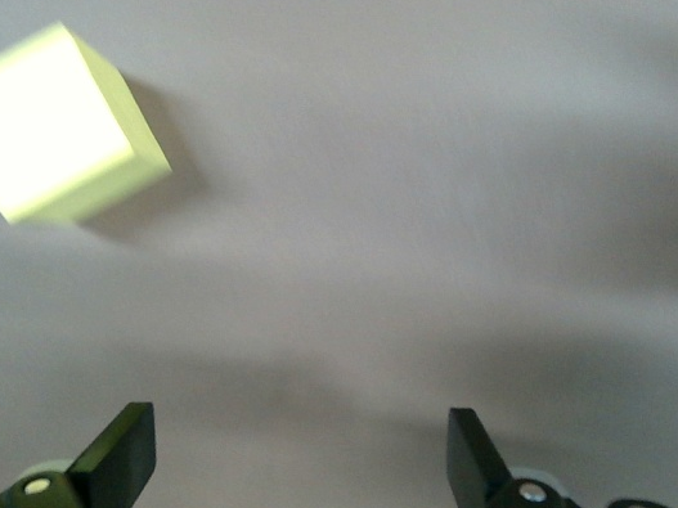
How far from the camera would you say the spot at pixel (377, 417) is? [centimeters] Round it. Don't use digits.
twenty-eight centimetres
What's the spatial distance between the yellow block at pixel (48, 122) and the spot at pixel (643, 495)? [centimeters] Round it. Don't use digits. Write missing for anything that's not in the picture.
thirty-six centimetres
